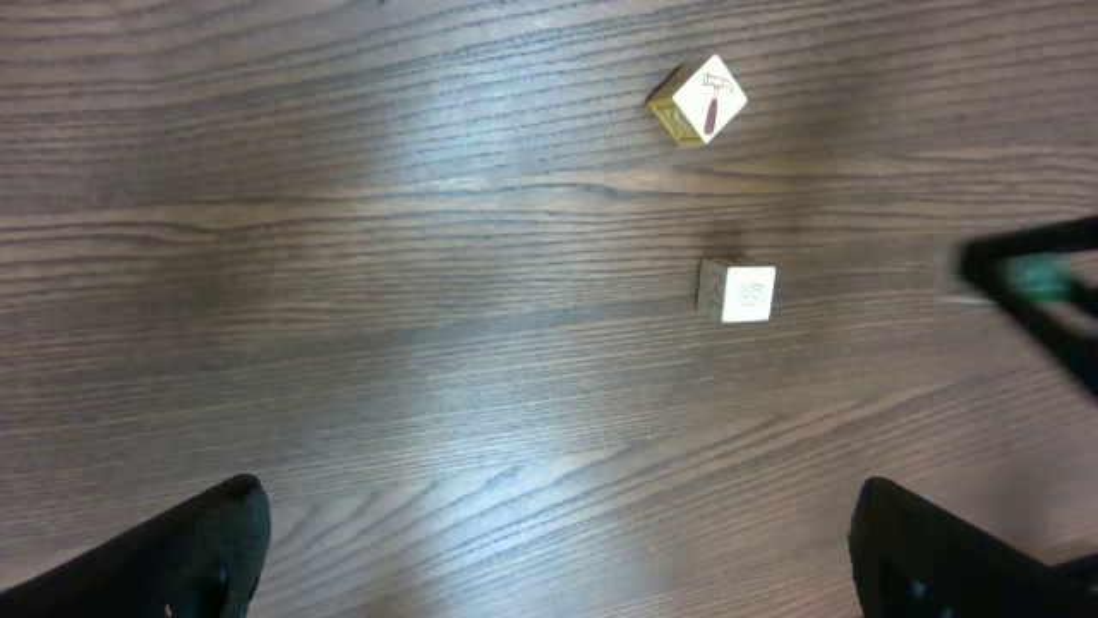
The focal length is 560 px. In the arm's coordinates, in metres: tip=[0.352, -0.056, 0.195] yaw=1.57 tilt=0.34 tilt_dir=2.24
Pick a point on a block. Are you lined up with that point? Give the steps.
Block: pixel (699, 96)
Spot straight below the gripper: (443, 280)
Offset right in the picture ≈ 0.121 m
Offset up in the picture ≈ 0.090 m
Picture right, in the arm's axes = (cos(yaw), sin(yaw)) = (cos(1.57), sin(1.57)) = (0.001, 1.000)
Picture up, in the arm's axes = (-sin(yaw), cos(yaw)) = (-1.000, 0.001)
Move = offset right × picture right + offset up × picture up = 0.121 × (0.001, 1.000) + 0.090 × (-1.000, 0.001) = (-0.090, 0.121) m
Goal = tip + move = (0.352, -0.056) + (-0.090, 0.121) = (0.262, 0.065) m
Distance to move = √((-0.090)² + 0.121²) = 0.151 m
Lined up (within 0.02 m)? 0.151 ≥ 0.02, so no
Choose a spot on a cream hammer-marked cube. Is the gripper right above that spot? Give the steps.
Cream hammer-marked cube: pixel (733, 282)
Spot straight below the gripper: (443, 280)
Offset right in the picture ≈ 0.150 m
Offset up in the picture ≈ -0.002 m
Picture right, in the arm's axes = (cos(yaw), sin(yaw)) = (cos(1.57), sin(1.57)) = (0.001, 1.000)
Picture up, in the arm's axes = (-sin(yaw), cos(yaw)) = (-1.000, 0.001)
Move = offset right × picture right + offset up × picture up = 0.150 × (0.001, 1.000) + (-0.002) × (-1.000, 0.001) = (0.002, 0.150) m
Goal = tip + move = (0.352, -0.056) + (0.002, 0.150) = (0.354, 0.094) m
Distance to move = √(0.002² + 0.150²) = 0.150 m
Lined up (within 0.02 m)? 0.150 ≥ 0.02, so no
